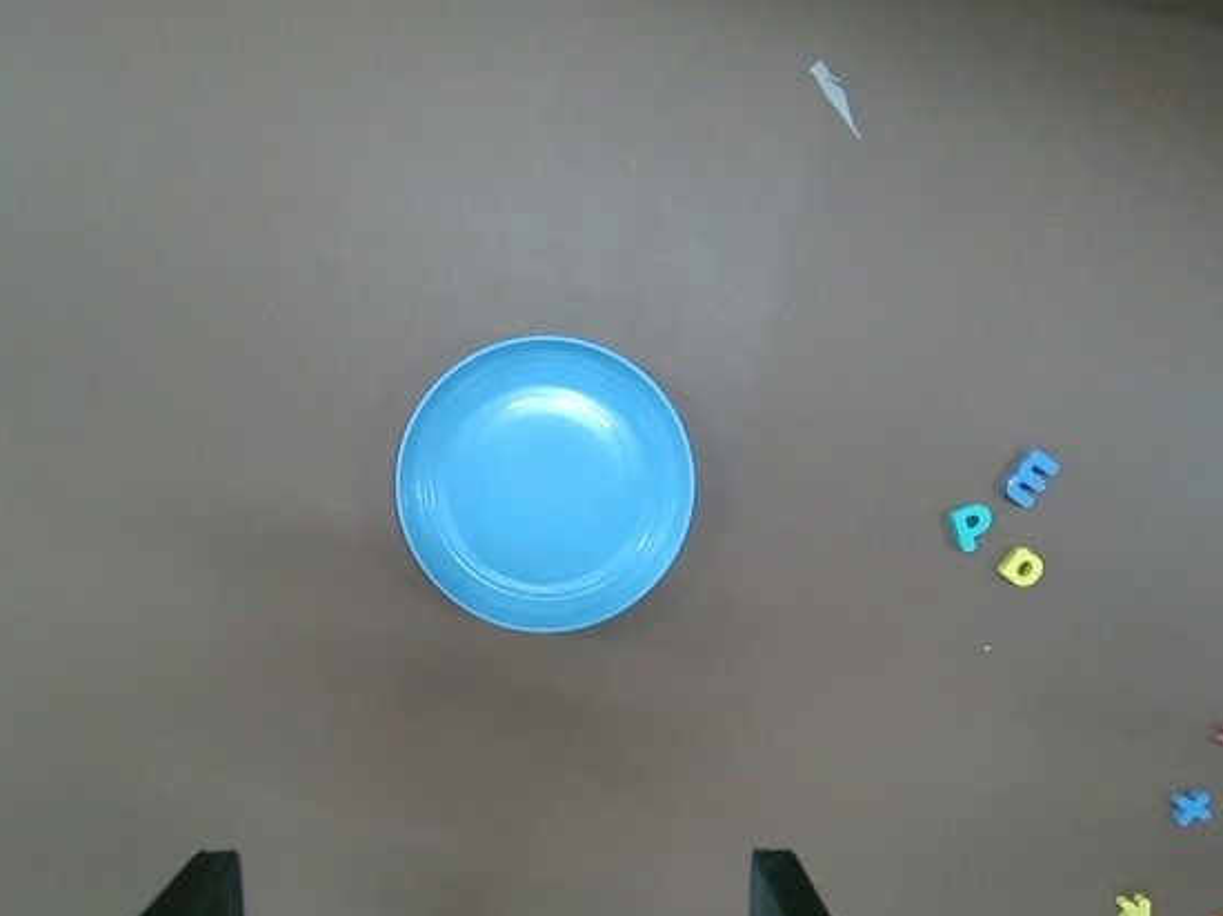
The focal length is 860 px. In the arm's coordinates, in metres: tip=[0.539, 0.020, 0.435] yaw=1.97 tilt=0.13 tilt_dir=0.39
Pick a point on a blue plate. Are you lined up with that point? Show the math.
Blue plate: pixel (543, 454)
Spot straight below the gripper: (539, 497)
Gap right in the image ~ 0.004 m
Gap up in the image ~ 0.029 m
Image right, in the arm's axes = (cos(yaw), sin(yaw)) = (cos(1.97), sin(1.97)) = (-0.389, 0.921)
Image up, in the arm's axes = (-sin(yaw), cos(yaw)) = (-0.921, -0.389)
Move = gap right * image right + gap up * image up = 0.004 * (-0.389, 0.921) + 0.029 * (-0.921, -0.389) = (-0.028, -0.008) m
New position = tip + move = (0.539, 0.020) + (-0.028, -0.008) = (0.511, 0.012) m
Length of the move = sqrt((-0.028)**2 + (-0.008)**2) = 0.029 m
Lined up (within 0.02 m)? 0.029 >= 0.02, so no
